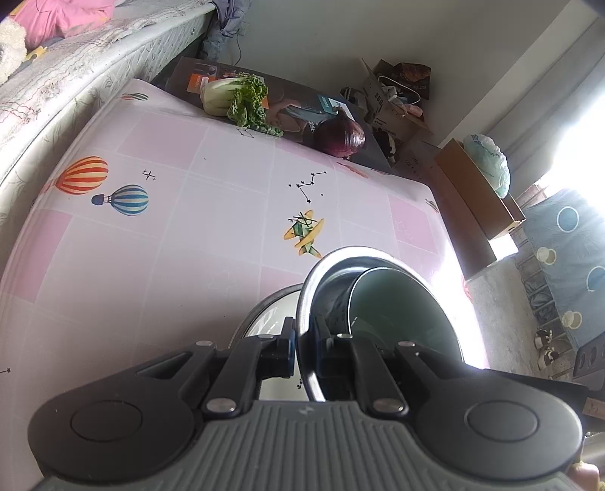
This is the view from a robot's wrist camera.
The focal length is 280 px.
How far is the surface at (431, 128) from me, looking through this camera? 4.4 ft
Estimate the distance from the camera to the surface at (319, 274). 0.5 ft
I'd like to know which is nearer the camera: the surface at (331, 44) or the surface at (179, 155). The surface at (179, 155)
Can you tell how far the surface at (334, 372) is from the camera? 0.3 ft
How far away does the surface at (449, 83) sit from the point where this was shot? 4.0 ft
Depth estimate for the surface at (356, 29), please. 4.0 ft
